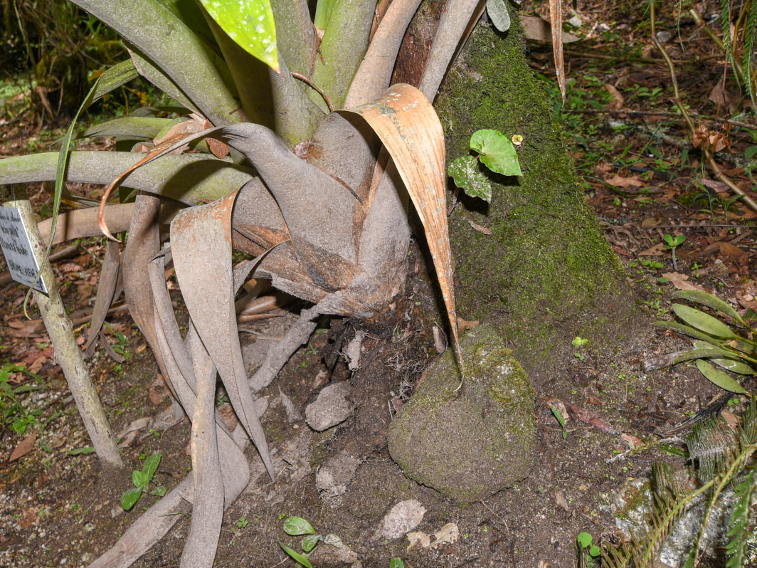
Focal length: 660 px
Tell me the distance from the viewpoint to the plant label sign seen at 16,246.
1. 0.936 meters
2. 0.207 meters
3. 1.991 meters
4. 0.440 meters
1
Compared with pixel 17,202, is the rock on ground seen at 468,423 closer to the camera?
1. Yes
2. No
1
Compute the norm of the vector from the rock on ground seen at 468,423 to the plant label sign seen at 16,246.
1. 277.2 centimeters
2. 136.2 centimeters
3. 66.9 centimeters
3
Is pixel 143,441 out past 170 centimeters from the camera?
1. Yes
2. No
2
